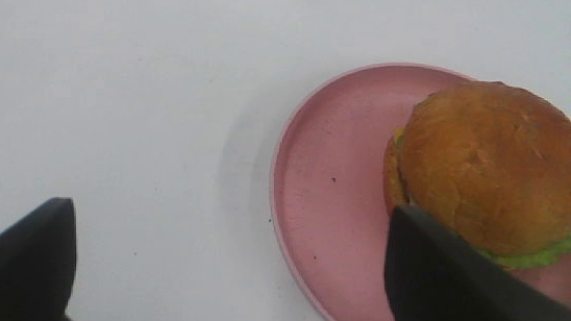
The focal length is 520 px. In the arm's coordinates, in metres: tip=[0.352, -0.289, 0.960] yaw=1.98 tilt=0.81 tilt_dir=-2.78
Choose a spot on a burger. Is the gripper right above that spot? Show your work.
Burger: pixel (485, 169)
Where the gripper would land: (211, 308)
Gap right in the picture ≈ 0.133 m
Gap up in the picture ≈ 0.059 m
Picture right, in the arm's axes = (cos(yaw), sin(yaw)) = (cos(1.98), sin(1.98)) = (-0.398, 0.917)
Picture up, in the arm's axes = (-sin(yaw), cos(yaw)) = (-0.917, -0.398)
Move = gap right × picture right + gap up × picture up = 0.133 × (-0.398, 0.917) + 0.059 × (-0.917, -0.398) = (-0.107, 0.098) m
Goal = tip + move = (0.352, -0.289) + (-0.107, 0.098) = (0.245, -0.191) m
Length of the move = √((-0.107)² + 0.098²) = 0.145 m
Lined up (within 0.02 m)? 0.145 ≥ 0.02, so no
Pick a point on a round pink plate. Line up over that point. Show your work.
Round pink plate: pixel (327, 195)
Where the gripper would land: (211, 308)
Gap right in the picture ≈ 0.077 m
Gap up in the picture ≈ 0.070 m
Picture right, in the arm's axes = (cos(yaw), sin(yaw)) = (cos(1.98), sin(1.98)) = (-0.398, 0.917)
Picture up, in the arm's axes = (-sin(yaw), cos(yaw)) = (-0.917, -0.398)
Move = gap right × picture right + gap up × picture up = 0.077 × (-0.398, 0.917) + 0.070 × (-0.917, -0.398) = (-0.095, 0.043) m
Goal = tip + move = (0.352, -0.289) + (-0.095, 0.043) = (0.257, -0.246) m
Length of the move = √((-0.095)² + 0.043²) = 0.104 m
Lined up before the move (within 0.02 m)? 0.104 ≥ 0.02, so no
